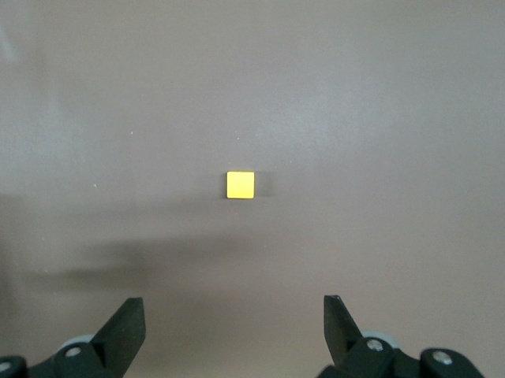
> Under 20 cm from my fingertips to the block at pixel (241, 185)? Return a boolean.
False
